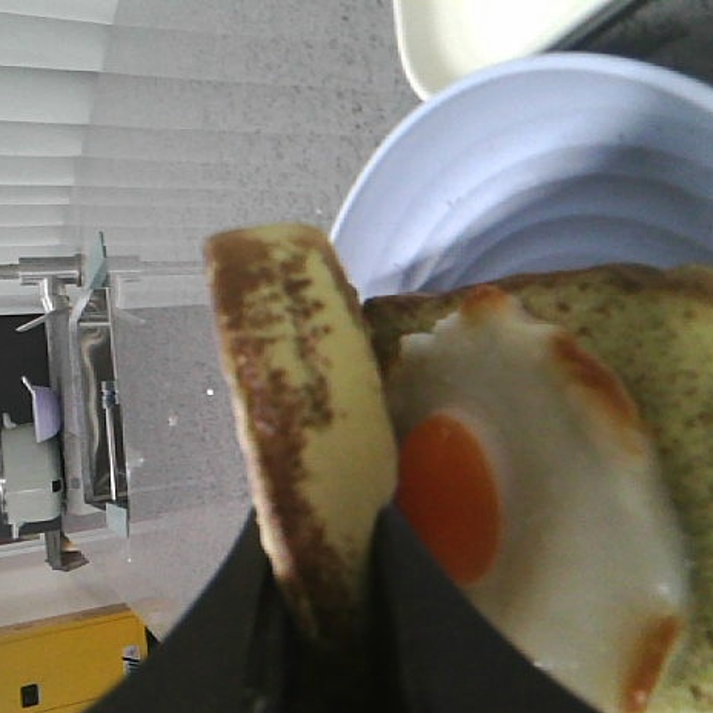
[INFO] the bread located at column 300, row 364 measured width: 19 millimetres.
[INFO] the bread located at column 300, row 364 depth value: 94 millimetres.
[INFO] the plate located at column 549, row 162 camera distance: 177 millimetres.
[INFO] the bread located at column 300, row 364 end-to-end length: 53 millimetres.
